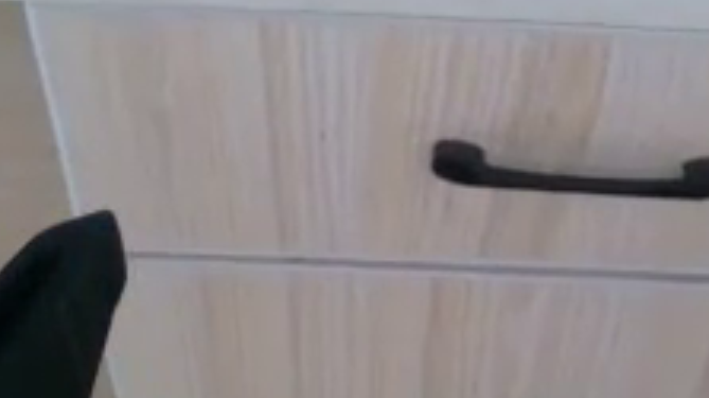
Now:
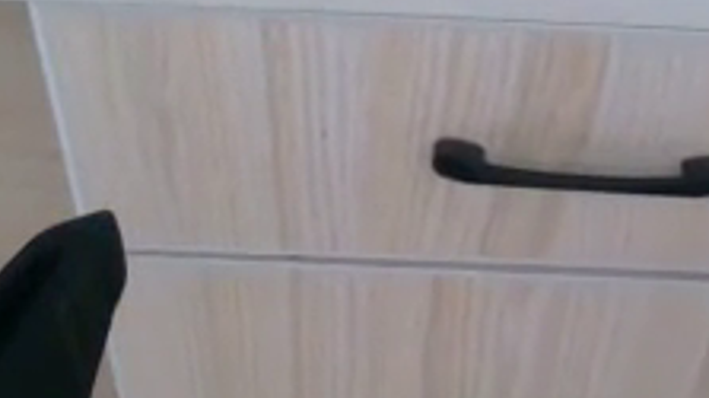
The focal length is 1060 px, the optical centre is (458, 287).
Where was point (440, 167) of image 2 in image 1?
[439, 169]
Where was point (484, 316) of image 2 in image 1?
[484, 318]
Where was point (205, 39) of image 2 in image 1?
[202, 40]
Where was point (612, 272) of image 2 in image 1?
[612, 274]
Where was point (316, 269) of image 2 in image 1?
[315, 270]
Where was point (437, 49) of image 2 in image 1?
[436, 50]
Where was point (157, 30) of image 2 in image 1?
[154, 30]
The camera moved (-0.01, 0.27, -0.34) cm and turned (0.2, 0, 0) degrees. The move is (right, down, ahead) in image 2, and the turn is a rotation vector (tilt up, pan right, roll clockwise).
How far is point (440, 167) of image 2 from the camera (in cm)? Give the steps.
Match in image 1: (439, 169)
Lens distortion: small
Without the rotation = (439, 169) rotated by (-0.2, 0, 0) degrees = (439, 173)
Shift in y = 173 - 167 = 6 px, too small to triangulate
Depth ≈ 45.1 cm
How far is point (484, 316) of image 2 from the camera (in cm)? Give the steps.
Match in image 1: (484, 318)
Lens distortion: small
Without the rotation = (484, 318) rotated by (-0.2, 0, 0) degrees = (484, 322)
Shift in y = 322 - 316 = 6 px, too small to triangulate
Depth ≈ 53.0 cm
